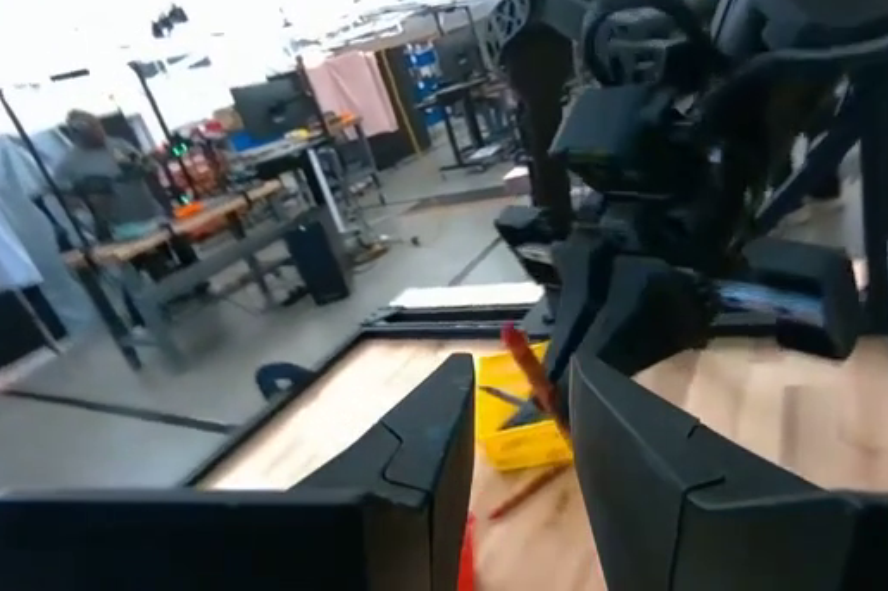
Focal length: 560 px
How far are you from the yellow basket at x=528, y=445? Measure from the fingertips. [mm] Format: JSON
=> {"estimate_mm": 446}
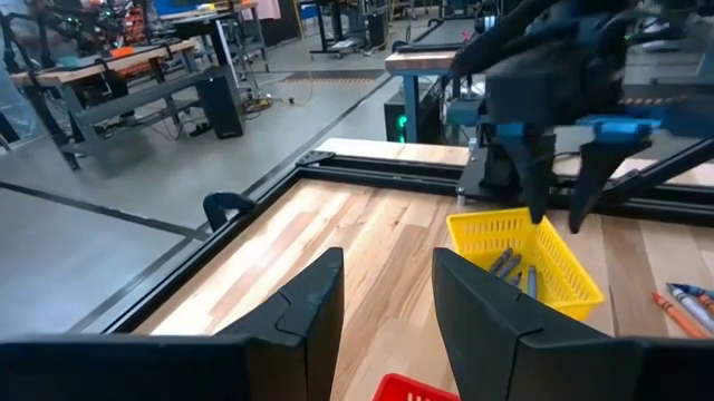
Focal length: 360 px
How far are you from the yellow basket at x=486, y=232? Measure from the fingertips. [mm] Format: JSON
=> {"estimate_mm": 375}
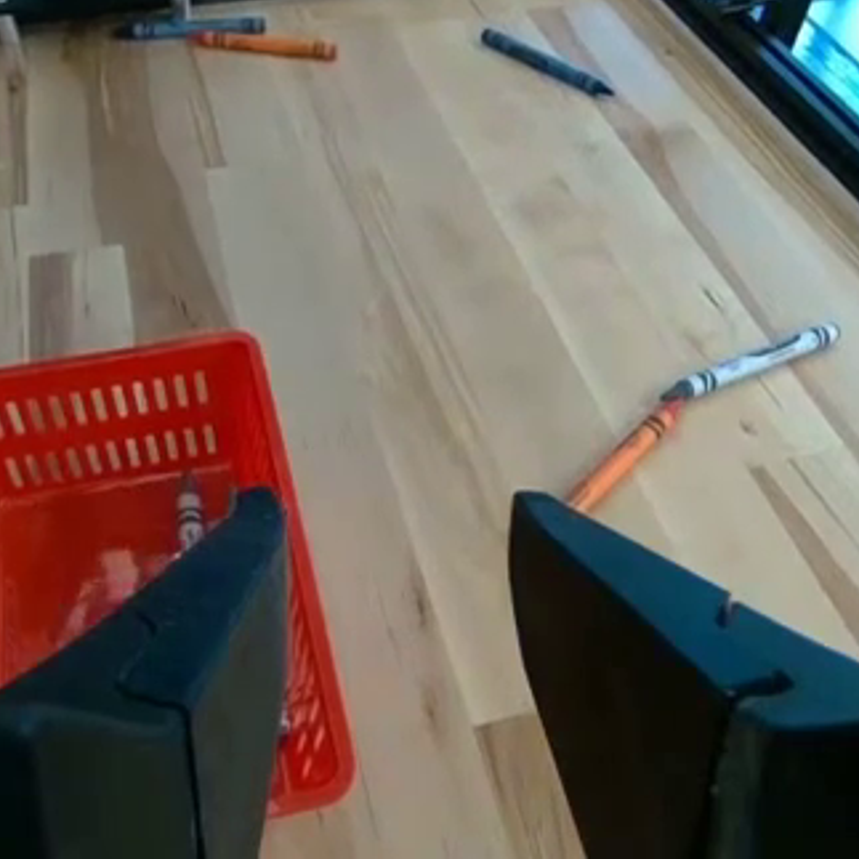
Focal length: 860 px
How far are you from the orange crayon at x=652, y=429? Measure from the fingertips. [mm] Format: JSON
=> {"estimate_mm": 250}
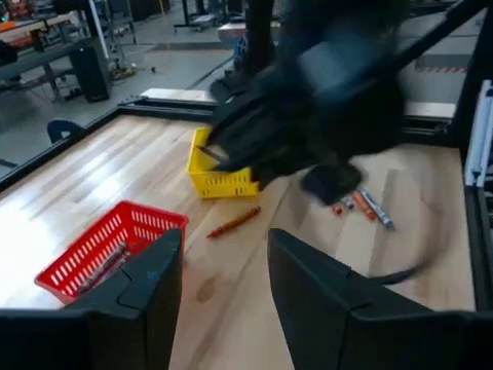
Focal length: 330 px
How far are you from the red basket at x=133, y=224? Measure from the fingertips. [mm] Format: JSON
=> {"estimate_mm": 365}
